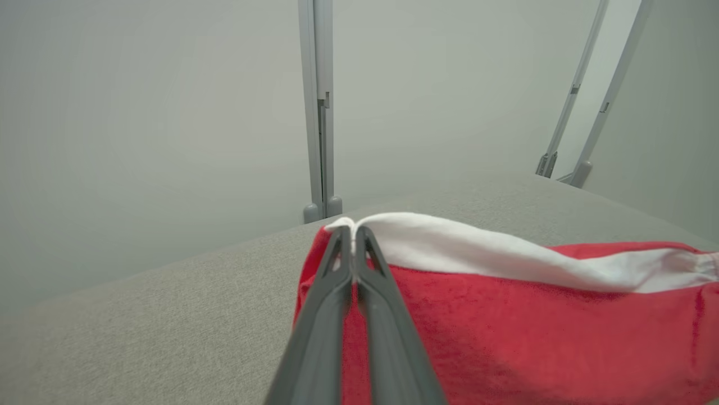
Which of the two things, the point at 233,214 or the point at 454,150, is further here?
the point at 454,150

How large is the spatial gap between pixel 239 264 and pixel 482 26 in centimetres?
83.2

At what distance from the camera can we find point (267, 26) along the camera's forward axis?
0.484 metres

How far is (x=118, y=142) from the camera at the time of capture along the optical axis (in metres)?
0.449

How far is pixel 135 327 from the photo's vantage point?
9.62 inches

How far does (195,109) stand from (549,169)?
1330 mm

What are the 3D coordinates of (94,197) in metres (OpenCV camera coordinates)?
(-0.471, -0.033, 0.464)

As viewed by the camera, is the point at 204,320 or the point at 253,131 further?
the point at 253,131

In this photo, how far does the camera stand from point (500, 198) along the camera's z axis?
0.503 meters

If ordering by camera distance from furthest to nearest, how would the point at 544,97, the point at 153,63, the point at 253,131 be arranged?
the point at 544,97, the point at 253,131, the point at 153,63

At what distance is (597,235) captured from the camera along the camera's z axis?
406mm

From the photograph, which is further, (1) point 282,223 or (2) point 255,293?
(1) point 282,223

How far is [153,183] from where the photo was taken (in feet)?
1.653

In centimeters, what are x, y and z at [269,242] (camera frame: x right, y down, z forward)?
(-12.6, 3.6, 37.7)

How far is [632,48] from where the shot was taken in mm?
852

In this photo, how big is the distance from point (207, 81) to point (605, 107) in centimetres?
127.5

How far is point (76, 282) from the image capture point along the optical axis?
503 mm

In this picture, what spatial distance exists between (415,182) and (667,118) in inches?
31.92

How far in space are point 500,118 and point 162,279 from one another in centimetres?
101.9

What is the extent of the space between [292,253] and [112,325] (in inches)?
7.24

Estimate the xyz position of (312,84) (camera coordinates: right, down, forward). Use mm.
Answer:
(-102, -279, 577)

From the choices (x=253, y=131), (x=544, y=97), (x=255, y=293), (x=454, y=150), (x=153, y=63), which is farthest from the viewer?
(x=544, y=97)

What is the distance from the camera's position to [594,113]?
3.293 ft
